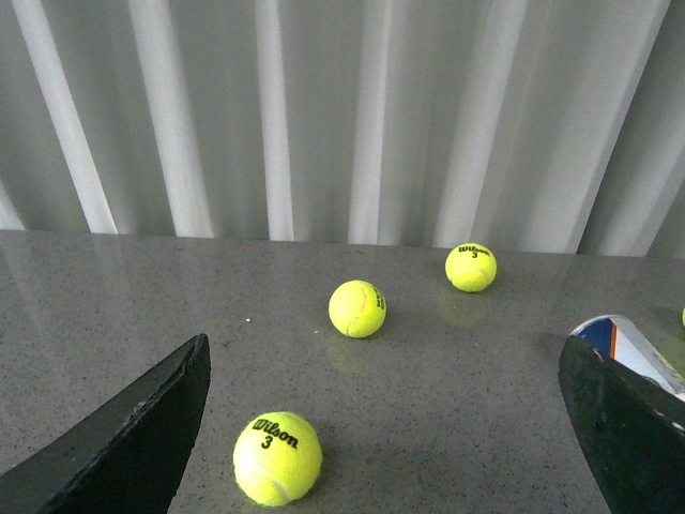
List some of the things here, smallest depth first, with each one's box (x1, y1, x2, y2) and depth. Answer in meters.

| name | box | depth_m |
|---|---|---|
| yellow tennis ball | [233, 412, 322, 507] | 0.310 |
| white blue can | [570, 315, 685, 400] | 0.407 |
| yellow tennis ball | [329, 279, 386, 338] | 0.477 |
| yellow tennis ball | [445, 243, 497, 292] | 0.577 |

